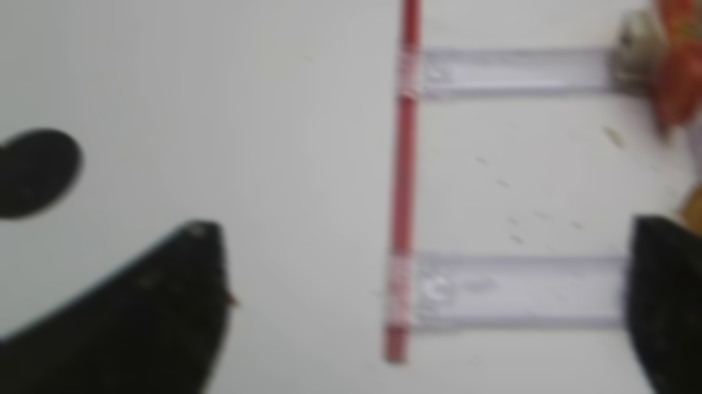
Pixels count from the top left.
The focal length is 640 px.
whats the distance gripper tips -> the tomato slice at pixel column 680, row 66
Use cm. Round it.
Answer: 27 cm
